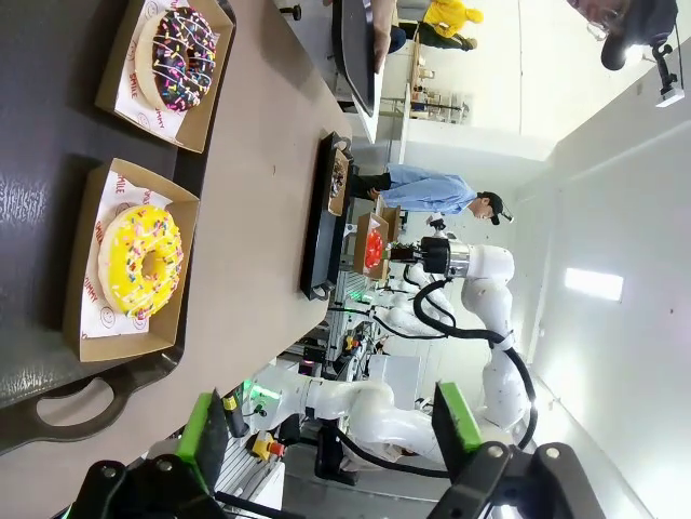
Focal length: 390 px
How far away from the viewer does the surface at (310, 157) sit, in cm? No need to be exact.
84 cm.
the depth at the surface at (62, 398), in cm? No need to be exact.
24 cm.
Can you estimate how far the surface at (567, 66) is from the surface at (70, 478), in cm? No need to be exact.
512 cm.
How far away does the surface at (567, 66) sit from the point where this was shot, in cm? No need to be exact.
361 cm.
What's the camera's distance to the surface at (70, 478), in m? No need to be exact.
0.25 m.
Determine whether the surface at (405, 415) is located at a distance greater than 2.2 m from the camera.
No.
